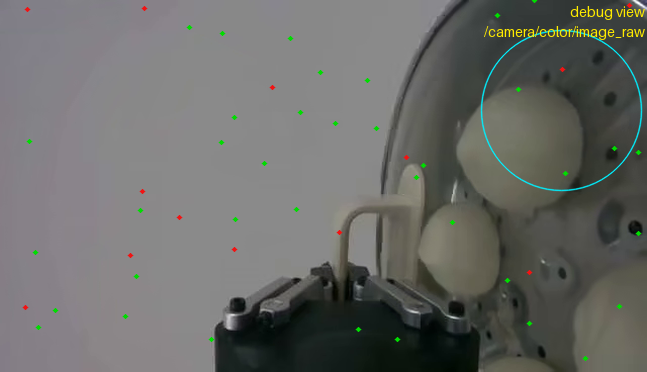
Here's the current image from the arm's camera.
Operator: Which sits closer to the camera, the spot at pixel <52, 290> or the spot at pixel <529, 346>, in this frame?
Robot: the spot at pixel <529, 346>
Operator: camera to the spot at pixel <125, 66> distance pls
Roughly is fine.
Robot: 422mm
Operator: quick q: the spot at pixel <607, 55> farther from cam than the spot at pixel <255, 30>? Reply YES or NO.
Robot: NO
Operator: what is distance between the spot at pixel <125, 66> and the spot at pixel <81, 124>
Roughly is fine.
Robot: 97mm
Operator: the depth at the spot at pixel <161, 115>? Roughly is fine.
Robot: 435mm
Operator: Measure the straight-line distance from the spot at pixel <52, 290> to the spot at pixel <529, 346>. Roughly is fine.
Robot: 573mm
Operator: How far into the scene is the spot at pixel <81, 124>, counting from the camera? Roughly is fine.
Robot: 429mm
